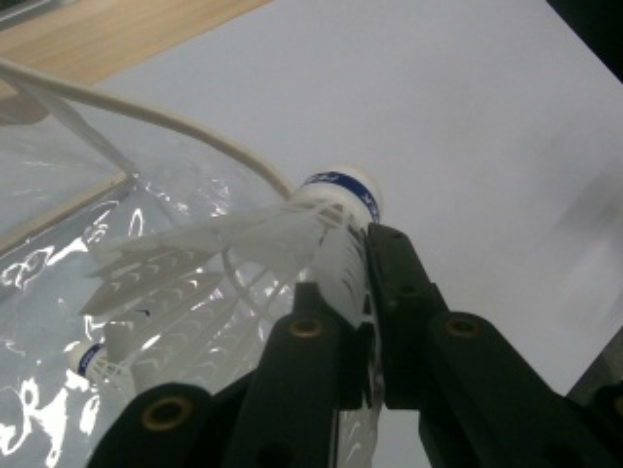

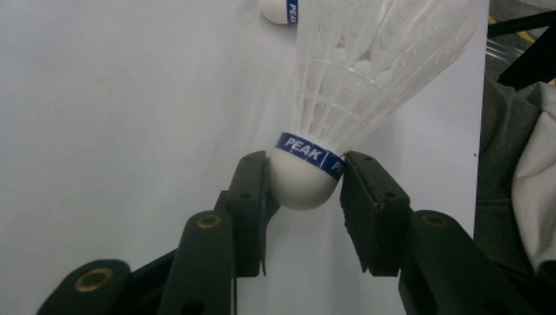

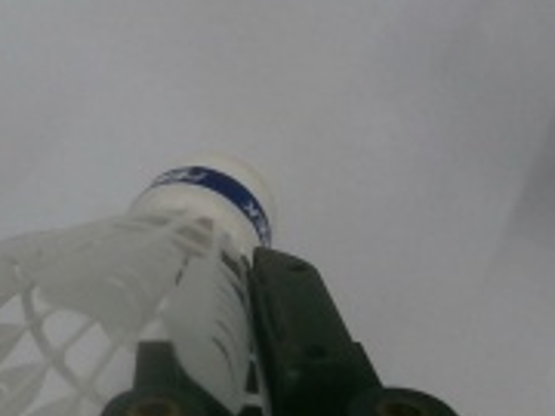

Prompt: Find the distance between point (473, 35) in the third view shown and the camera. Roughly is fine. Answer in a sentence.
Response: Measured from the camera, point (473, 35) in the third view shown is 36 cm away.

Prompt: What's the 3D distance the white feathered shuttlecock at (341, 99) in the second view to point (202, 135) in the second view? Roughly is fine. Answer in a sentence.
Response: The white feathered shuttlecock at (341, 99) in the second view and point (202, 135) in the second view sit about 7 cm from each other.

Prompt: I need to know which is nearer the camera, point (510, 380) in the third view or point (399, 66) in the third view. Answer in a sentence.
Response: Of point (510, 380) in the third view and point (399, 66) in the third view, the camera is closer to point (510, 380) in the third view.

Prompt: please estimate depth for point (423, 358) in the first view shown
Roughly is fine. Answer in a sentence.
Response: The z-distance from the camera to point (423, 358) in the first view shown is 8 cm.

